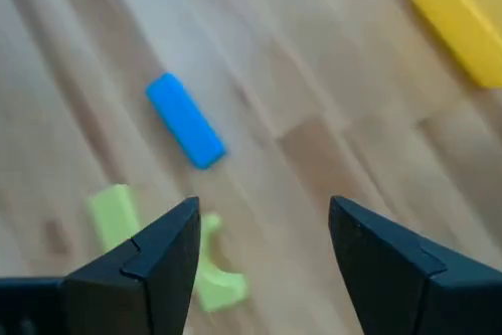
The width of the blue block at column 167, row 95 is 27 mm.
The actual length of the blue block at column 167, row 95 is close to 76 mm.
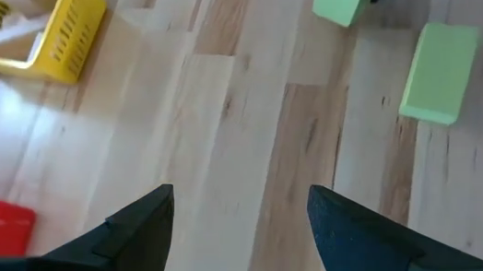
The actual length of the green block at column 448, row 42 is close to 62 mm.
